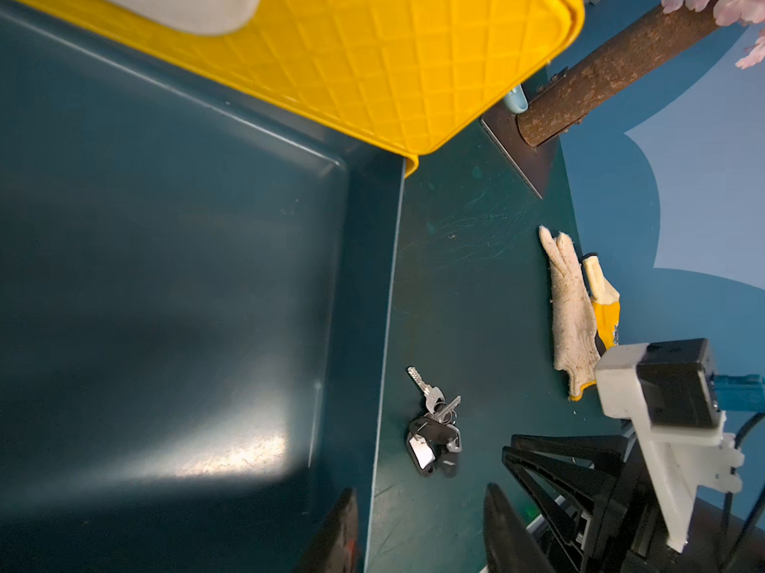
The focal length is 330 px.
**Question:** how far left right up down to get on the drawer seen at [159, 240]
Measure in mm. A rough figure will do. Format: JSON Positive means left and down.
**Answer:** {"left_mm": 113, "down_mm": -44}

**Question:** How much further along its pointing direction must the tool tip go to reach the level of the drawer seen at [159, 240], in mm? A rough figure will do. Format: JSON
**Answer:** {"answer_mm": 74}

